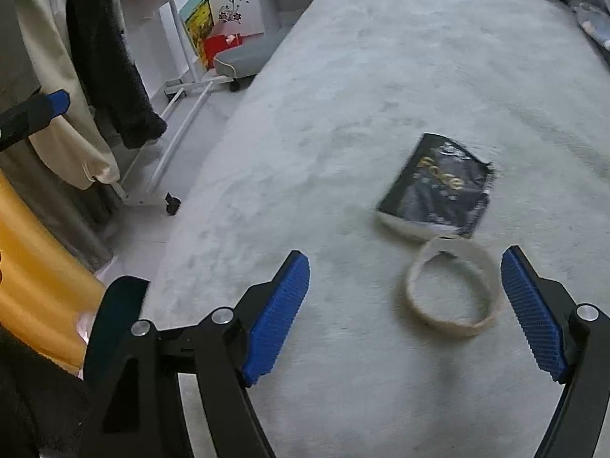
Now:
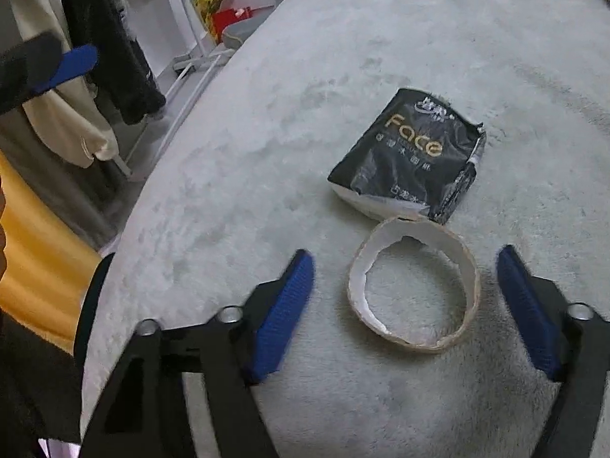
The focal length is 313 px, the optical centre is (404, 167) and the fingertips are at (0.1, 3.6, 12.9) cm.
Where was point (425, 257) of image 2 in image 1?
[456, 267]
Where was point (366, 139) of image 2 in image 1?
[404, 177]
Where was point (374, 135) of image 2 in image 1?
[410, 174]
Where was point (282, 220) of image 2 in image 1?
[336, 244]
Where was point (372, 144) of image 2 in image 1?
[410, 181]
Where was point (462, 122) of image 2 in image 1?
[476, 161]
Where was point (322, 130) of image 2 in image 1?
[357, 166]
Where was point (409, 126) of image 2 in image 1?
[436, 166]
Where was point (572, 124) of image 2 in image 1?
[560, 158]
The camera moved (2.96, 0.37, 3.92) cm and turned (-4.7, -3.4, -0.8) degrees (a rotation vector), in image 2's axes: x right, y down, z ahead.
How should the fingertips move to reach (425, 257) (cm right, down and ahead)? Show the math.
In image 1: (456, 267)
Lens distortion: small
Corrected for the turn = (456, 267) rotated by (4.7, 3.4, 0.8) degrees = (473, 241)
Shift in x = 473 - 425 = 48 px
Pixels from centre = 473 - 404 = 69 px
Depth = (focal length · move right - pixels from centre · move ahead) / shift = (313 · 2.96 - 69 · 3.92) / 48 = (926.48 - 270.48) / 48 = 656 / 48 = 13.7 cm
Right of the camera ≈ 0.9 cm
Down from the camera ≈ 4.1 cm
Offset = (right, down, depth) - fingertips = (0.9, 4.1, 13.7) - (0.1, 3.6, 12.9) = (0.8, 0.5, 0.8) cm
Would closing now pinch that exact spot? maybe
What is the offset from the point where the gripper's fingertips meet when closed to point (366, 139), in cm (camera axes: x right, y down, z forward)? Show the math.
In image 1: (404, 177)
Lens distortion: small
Corrected for the turn = (404, 177) rotated by (4.7, 3.4, 0.8) degrees = (423, 151)
Shift in x = 423 - 366 = 57 px
Pixels from centre = 423 - 404 = 19 px
Depth = (focal length · move right - pixels from centre · move ahead) / shift = (313 · 2.96 - 19 · 3.92) / 57 = (926.48 - 74.48) / 57 = 852 / 57 = 14.9 cm
Right of the camera = (x - centre x) · depth / focal length = (366 - 404) · 14.9 / 313 = -1.8 cm
Down from the camera = (y - centre y) · depth / focal length = (139 - 167) · 14.9 / 313 = -1.3 cm
Offset = (right, down, depth) - fingertips = (-1.8, -1.3, 14.9) - (0.1, 3.6, 12.9) = (-1.9, -4.9, 2.0) cm
Would closing now pinch that exact spot? no
